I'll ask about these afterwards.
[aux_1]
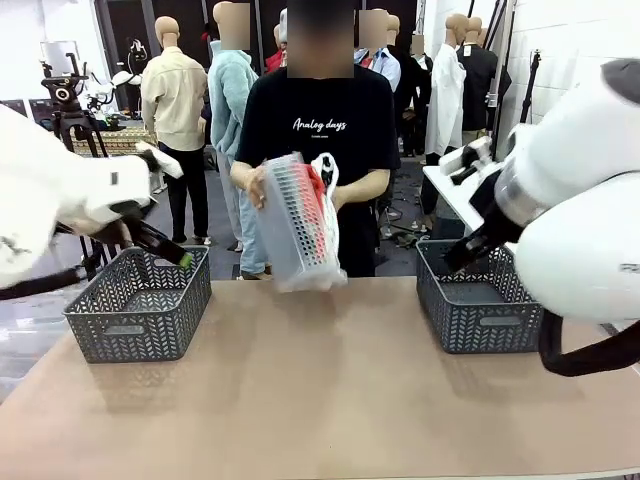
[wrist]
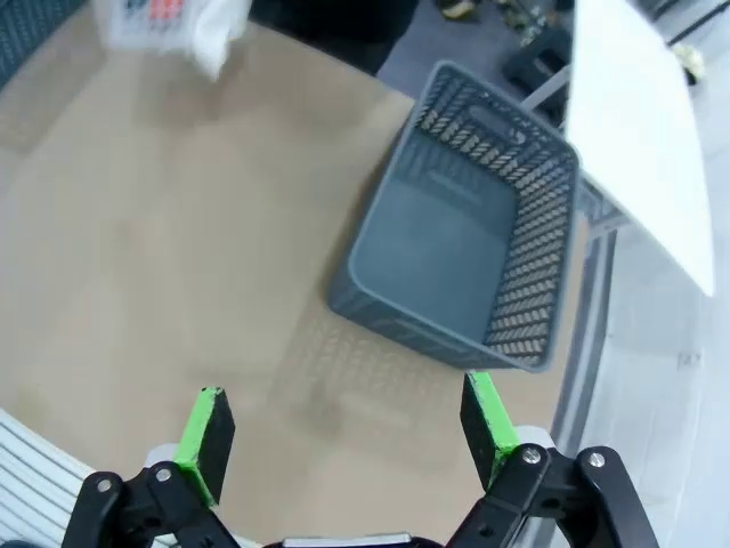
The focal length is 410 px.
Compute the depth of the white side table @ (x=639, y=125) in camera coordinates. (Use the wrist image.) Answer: 81.7cm.
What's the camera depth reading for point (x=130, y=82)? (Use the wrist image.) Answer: 42.9cm.
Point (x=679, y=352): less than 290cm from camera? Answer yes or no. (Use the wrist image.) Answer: Yes.
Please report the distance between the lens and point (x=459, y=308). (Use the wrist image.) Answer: 50.1cm.
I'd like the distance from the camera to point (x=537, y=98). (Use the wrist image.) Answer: 170.8cm.
